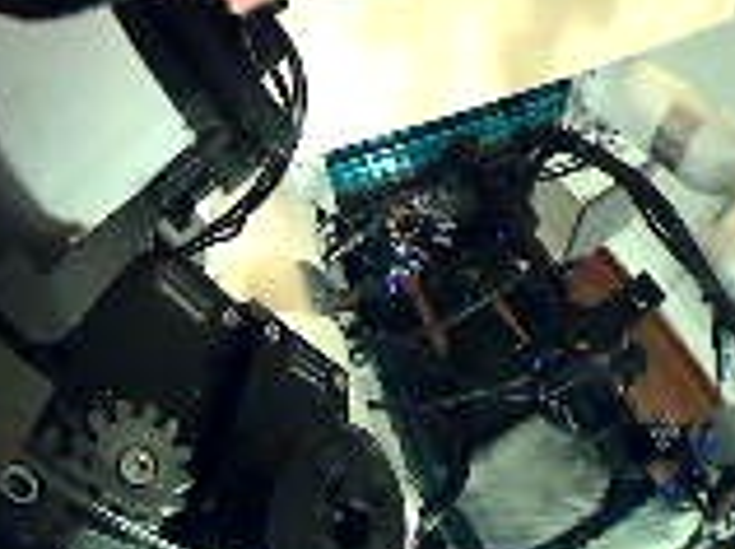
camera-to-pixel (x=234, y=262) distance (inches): 9.7
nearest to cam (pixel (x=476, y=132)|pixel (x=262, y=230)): pixel (x=262, y=230)
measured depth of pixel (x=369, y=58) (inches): 8.3
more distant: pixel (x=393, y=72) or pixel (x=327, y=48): pixel (x=393, y=72)
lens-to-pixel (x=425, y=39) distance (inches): 8.3
